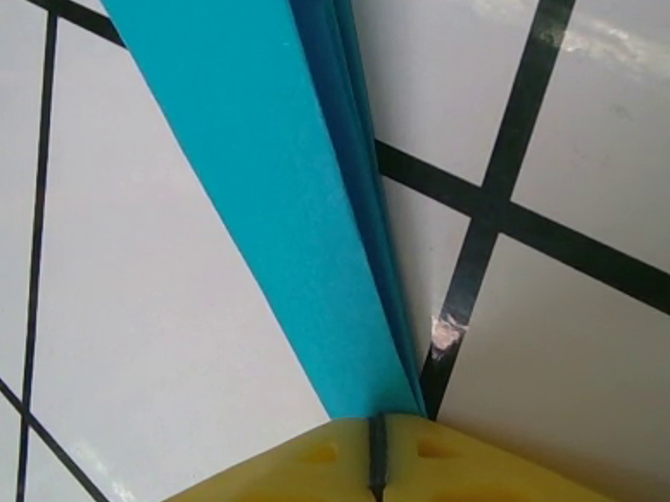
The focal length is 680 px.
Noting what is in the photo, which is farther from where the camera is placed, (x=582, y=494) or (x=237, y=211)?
(x=237, y=211)

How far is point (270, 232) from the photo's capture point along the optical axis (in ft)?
0.290

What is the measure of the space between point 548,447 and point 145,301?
0.079 meters

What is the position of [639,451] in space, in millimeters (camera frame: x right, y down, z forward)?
(33, 22, 73)

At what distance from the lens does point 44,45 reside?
0.449 ft

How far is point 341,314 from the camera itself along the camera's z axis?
88mm

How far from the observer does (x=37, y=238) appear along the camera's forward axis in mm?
154

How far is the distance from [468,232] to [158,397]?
0.078 m

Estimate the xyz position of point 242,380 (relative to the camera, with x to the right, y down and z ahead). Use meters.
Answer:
(-0.015, 0.021, 0.116)

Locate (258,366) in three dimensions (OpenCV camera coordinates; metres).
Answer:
(-0.012, 0.019, 0.112)

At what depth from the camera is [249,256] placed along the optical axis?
9.3 centimetres

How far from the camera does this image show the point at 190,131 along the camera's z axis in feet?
0.286

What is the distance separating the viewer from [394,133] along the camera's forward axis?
86 millimetres

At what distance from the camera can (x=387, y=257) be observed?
0.086 meters

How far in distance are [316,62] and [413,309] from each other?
3.4cm

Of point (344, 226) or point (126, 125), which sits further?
point (126, 125)

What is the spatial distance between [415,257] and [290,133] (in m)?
0.023

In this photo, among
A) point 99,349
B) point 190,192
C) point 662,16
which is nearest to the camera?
point 662,16

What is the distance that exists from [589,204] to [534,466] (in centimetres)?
2.9

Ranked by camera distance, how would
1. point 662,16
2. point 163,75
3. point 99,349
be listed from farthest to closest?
point 99,349
point 163,75
point 662,16

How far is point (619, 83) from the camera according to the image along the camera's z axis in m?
0.066

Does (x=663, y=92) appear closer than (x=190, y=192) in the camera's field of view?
Yes

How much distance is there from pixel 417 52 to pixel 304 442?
4.9 cm
